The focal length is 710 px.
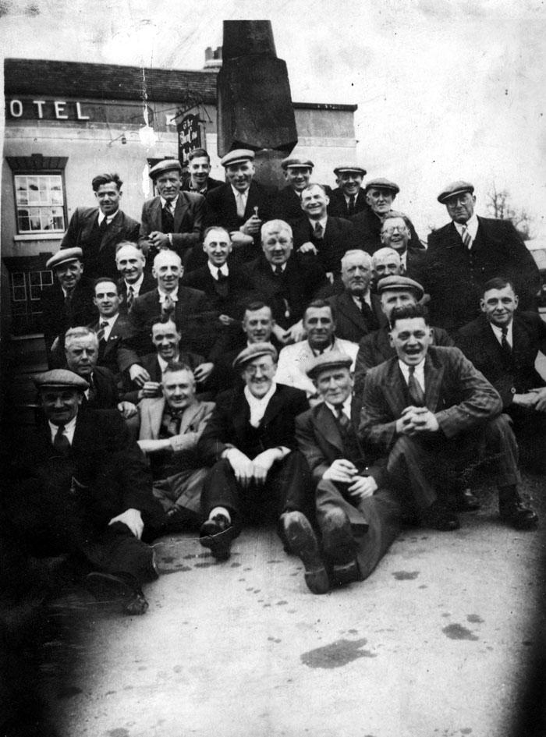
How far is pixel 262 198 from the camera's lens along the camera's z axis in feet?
11.8

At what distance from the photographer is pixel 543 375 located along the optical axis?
11.5 feet

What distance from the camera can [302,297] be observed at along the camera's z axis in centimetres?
347

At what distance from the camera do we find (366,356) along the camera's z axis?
3.39 meters

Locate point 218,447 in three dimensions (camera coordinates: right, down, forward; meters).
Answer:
(-0.26, 0.37, 3.34)

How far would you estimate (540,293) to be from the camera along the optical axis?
3.56 meters

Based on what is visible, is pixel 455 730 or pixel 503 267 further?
pixel 503 267

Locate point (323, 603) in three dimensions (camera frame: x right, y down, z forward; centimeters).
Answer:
(22, 103, 311)

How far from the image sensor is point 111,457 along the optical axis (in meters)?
3.29

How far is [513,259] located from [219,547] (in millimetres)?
2029

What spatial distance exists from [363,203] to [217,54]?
1.02 meters

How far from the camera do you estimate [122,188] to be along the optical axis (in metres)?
3.45

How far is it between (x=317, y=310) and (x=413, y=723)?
1.87 metres

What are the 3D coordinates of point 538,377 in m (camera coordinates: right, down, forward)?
(1.32, 0.05, 3.51)

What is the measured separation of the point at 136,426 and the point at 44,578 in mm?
800

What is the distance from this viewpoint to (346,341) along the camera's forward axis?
343cm

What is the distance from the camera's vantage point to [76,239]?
3.46 meters

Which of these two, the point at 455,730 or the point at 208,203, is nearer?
the point at 455,730

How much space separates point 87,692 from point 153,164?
2424mm

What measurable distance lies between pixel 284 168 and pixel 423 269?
87cm
